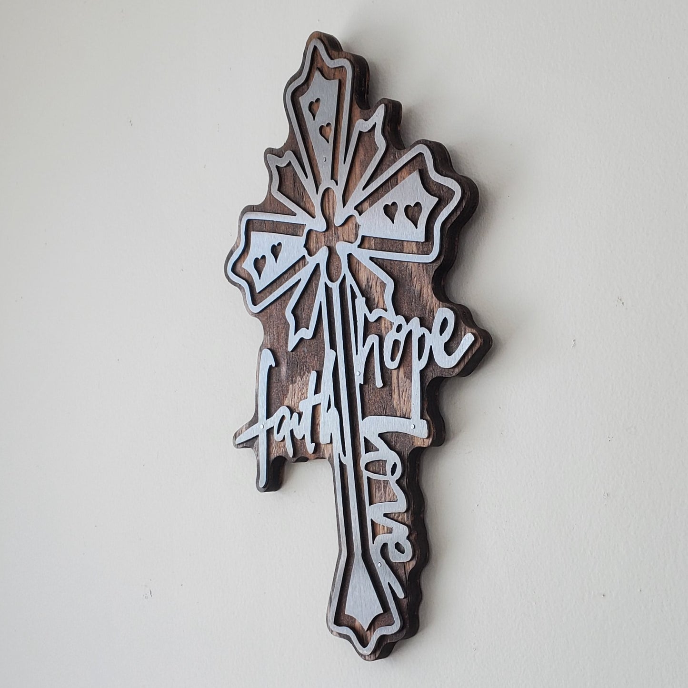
Tell me the distance from the camera to the wall art piece at 355,327. Report lengths in cm. Answer: 76.6 cm
How far does the camera sit from the dark stained wood at 409,303 (cm)? Answer: 73.5 cm
Find the real distance, not the image one, between the dark stained wood at 409,303 and the wall art piece at 355,327. Report lengths in cm. Answer: 4.7 cm
The surface at 384,67 is how far from the camera (cm)? Answer: 78.1 cm
How far away from the viewer does the surface at 483,207 sit (cm)? Answer: 72.4 cm
